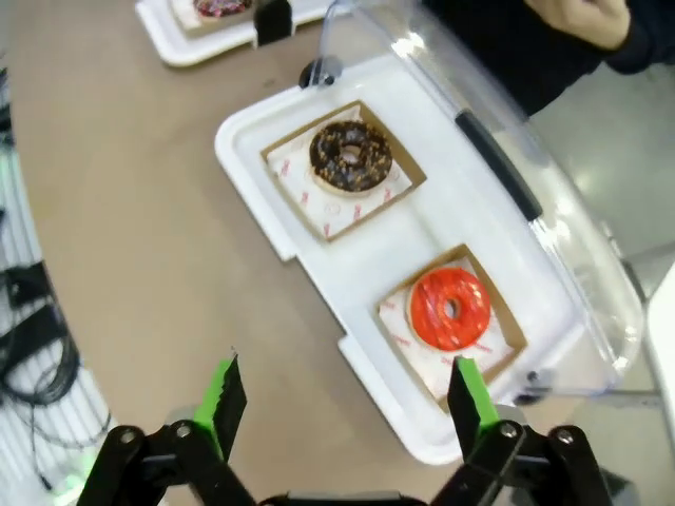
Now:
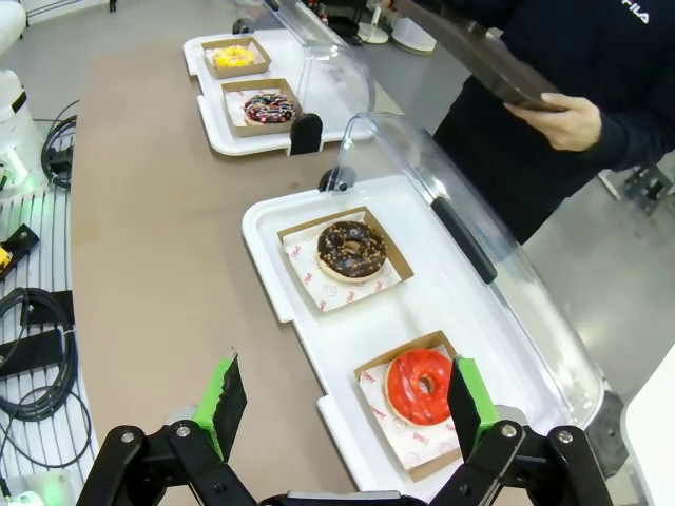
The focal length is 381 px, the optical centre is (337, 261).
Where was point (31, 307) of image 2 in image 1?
[16, 286]
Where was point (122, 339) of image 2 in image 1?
[115, 316]
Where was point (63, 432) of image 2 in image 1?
[84, 406]
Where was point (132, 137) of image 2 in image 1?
[71, 71]
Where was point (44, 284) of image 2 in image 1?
[23, 256]
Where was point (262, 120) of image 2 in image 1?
[217, 15]
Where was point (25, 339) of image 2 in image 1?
[20, 325]
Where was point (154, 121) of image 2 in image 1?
[93, 45]
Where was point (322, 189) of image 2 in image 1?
[304, 85]
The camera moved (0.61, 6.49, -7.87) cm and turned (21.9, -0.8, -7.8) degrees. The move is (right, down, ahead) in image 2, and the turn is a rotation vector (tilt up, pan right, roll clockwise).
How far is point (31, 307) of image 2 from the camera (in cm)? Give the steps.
Match in image 1: (16, 286)
Lens distortion: too large to triangulate
Depth: about 50.2 cm
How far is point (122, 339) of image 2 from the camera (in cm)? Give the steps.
Match in image 1: (115, 316)
Lens distortion: too large to triangulate
Depth: about 40.5 cm
